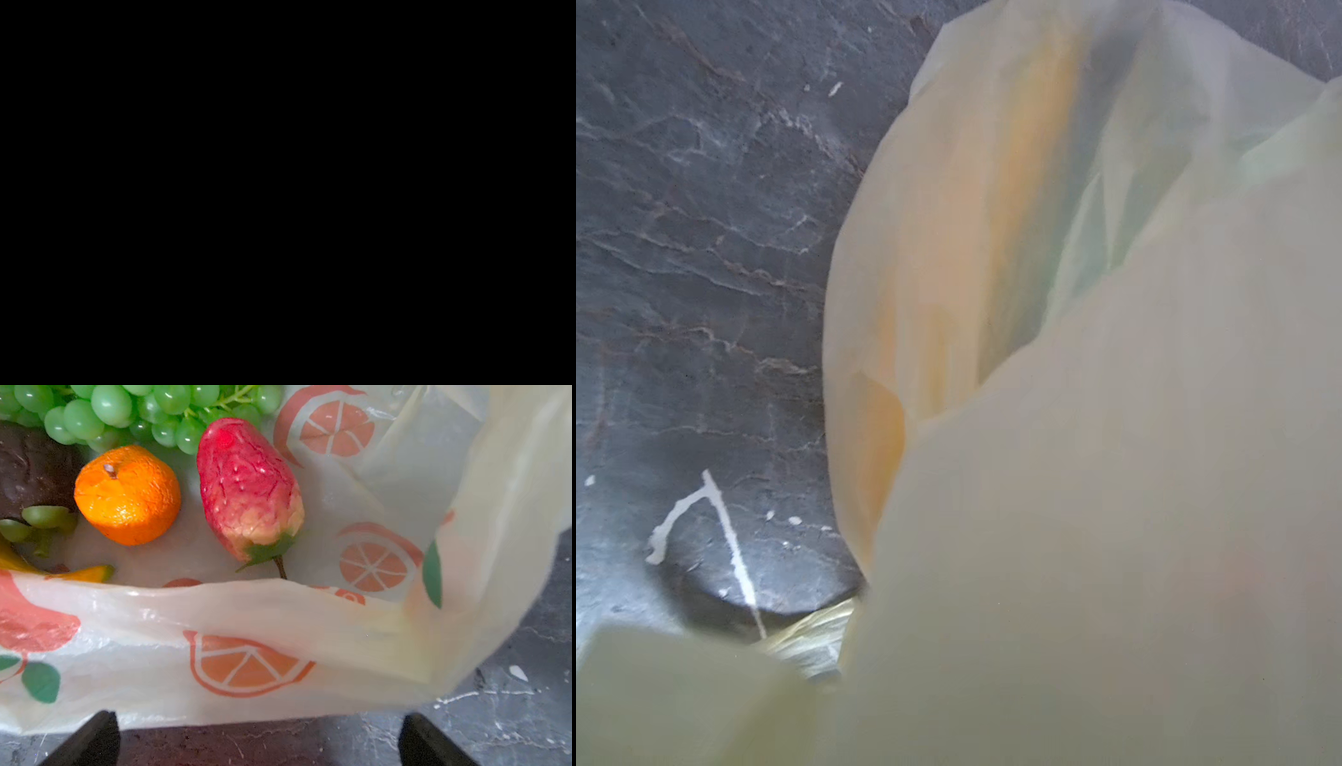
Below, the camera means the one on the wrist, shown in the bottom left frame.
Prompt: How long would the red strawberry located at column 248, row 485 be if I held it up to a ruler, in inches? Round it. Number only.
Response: 3

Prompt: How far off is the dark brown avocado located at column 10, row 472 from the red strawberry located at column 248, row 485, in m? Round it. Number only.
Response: 0.13

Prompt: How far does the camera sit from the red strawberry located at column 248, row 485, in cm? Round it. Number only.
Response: 15

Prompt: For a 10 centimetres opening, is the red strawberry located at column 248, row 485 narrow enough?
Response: Yes.

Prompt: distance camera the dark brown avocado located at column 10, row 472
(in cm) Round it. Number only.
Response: 16

